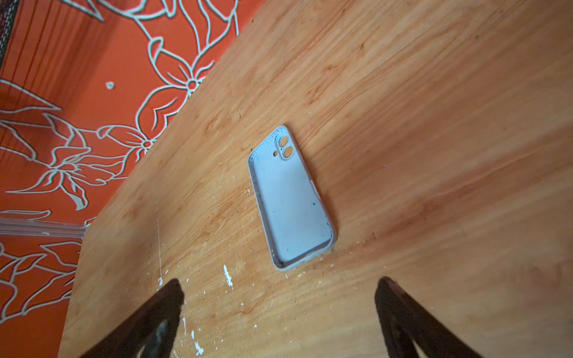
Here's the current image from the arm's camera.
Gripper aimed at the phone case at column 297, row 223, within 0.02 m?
No.
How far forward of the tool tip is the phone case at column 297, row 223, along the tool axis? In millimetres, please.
106 mm.
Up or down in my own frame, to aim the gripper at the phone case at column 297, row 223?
Down.
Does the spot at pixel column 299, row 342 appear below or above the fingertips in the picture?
Below.
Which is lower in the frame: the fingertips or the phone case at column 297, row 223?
The fingertips.
